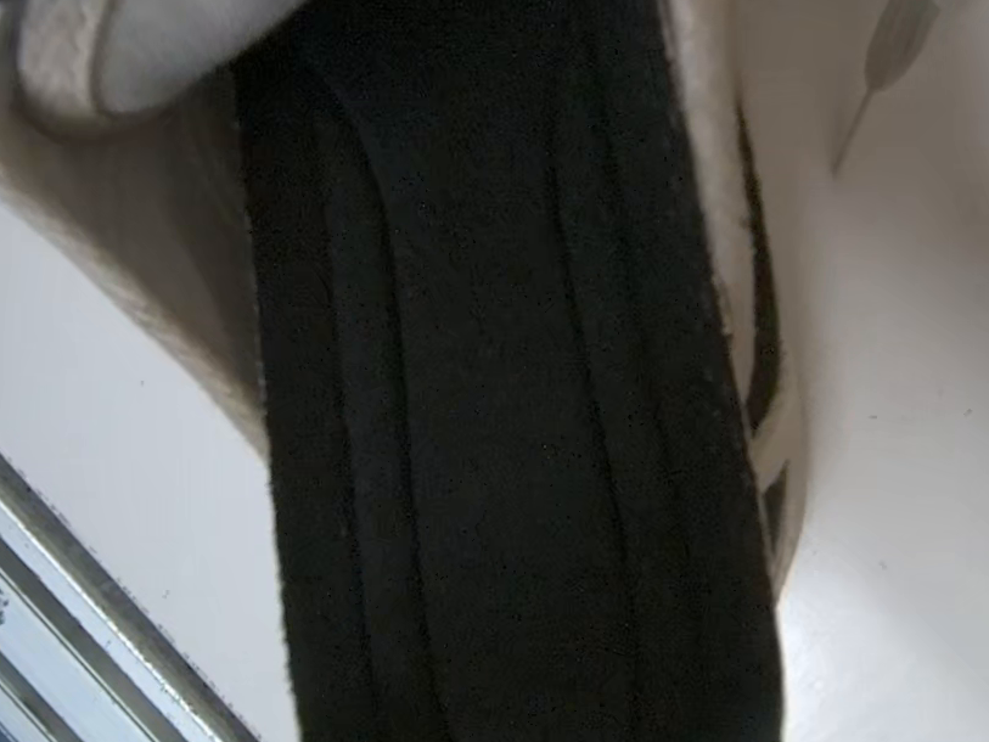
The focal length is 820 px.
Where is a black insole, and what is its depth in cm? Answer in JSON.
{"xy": [529, 614], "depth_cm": 9.8}
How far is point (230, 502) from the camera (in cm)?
21.2
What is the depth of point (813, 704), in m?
0.192
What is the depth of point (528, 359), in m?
0.103
